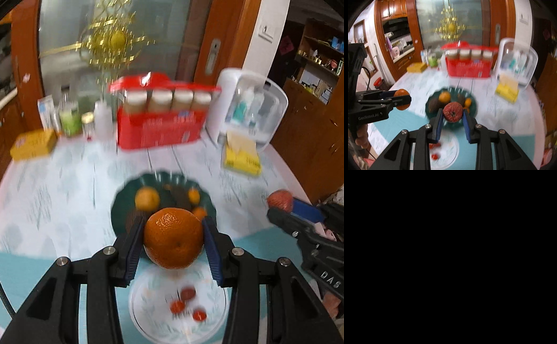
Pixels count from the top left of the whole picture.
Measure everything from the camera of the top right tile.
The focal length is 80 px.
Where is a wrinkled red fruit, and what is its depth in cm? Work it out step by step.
Position in the image: (452, 114)
Edge pixels: (444, 117), (462, 107)
Span in the image = sqrt((462 - 444)**2 + (117 - 107)**2) = 21 px
Actual span ~ 3.0 cm
Depth = focal length * actual span / span in the image = 80 * 3.0 / 21 = 11.4 cm
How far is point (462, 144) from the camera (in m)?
0.254
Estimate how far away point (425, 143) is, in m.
0.055
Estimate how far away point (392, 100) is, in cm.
9.7
